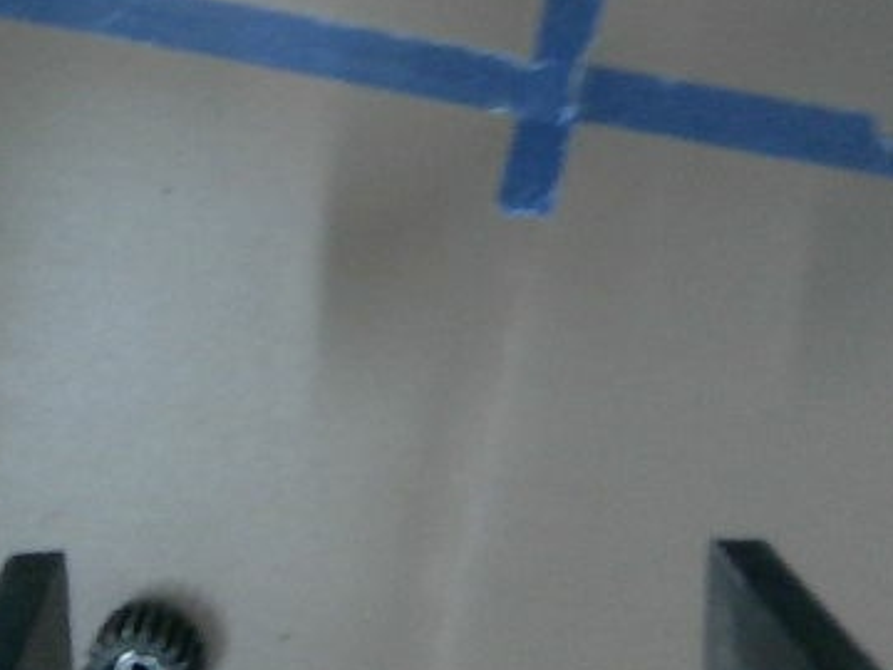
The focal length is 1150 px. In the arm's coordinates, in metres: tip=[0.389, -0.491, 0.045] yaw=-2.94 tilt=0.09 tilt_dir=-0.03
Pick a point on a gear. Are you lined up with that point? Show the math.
Gear: pixel (145, 661)
Spot straight below the gripper: (386, 453)
Error right in the picture: about -0.046 m
Error up in the picture: about -0.040 m
Picture right, in the arm's axes = (cos(yaw), sin(yaw)) = (cos(-2.94), sin(-2.94)) = (-0.980, -0.200)
Picture up, in the arm's axes = (-sin(yaw), cos(yaw)) = (0.200, -0.980)
Move = error right * picture right + error up * picture up = -0.046 * (-0.980, -0.200) + (-0.040) * (0.200, -0.980) = (0.037, 0.048) m
New position = tip + move = (0.389, -0.491) + (0.037, 0.048) = (0.426, -0.443) m
Length of the move = sqrt(0.037^2 + 0.048^2) = 0.061 m
Lined up (within 0.02 m)? 0.061 >= 0.02, so no
